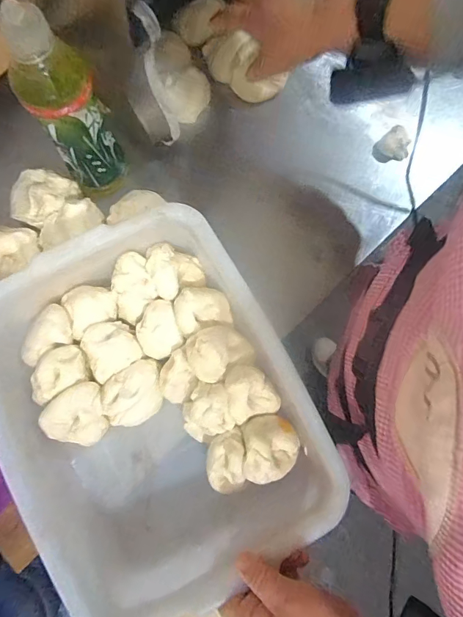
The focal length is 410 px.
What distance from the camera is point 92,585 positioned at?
0.368 m

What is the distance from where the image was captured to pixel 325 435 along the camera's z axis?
376 millimetres

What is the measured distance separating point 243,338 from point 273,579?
0.713ft

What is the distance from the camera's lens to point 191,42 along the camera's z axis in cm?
56.5

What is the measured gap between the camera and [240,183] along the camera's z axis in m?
0.560

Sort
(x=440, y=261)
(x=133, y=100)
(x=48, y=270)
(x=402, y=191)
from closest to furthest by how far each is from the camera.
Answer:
(x=440, y=261), (x=48, y=270), (x=133, y=100), (x=402, y=191)

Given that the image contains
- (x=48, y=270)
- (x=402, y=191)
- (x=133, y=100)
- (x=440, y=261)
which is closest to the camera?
(x=440, y=261)

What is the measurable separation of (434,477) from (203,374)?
0.235 m

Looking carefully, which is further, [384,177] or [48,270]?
[384,177]

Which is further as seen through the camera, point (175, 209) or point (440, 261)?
point (175, 209)

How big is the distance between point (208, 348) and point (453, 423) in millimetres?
237

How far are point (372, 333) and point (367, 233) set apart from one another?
0.691ft

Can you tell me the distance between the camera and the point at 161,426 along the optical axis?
18.72 inches

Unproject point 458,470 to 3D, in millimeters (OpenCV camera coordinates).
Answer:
(115, 83, 212)

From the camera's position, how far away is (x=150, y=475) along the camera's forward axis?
0.466 m

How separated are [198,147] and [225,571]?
19.38 inches

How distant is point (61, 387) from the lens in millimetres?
417

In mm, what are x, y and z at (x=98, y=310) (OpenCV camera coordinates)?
(-147, 3, 449)

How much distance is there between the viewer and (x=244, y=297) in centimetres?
41.4

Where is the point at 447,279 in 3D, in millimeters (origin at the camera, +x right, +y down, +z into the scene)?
(124, -16, 242)

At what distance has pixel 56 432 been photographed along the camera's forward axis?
0.416 meters
